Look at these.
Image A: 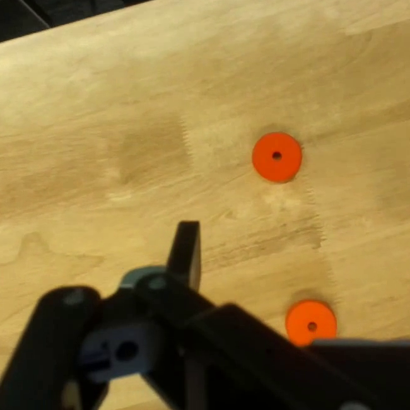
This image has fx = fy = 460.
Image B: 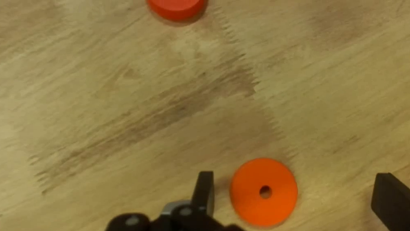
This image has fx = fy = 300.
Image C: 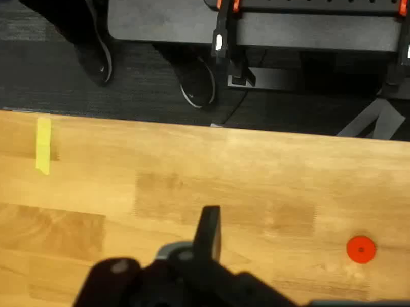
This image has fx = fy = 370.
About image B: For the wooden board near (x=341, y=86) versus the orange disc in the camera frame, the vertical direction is up.
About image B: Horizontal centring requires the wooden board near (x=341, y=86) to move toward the left.
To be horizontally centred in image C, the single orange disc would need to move left.
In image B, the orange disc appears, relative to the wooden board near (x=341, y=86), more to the left.
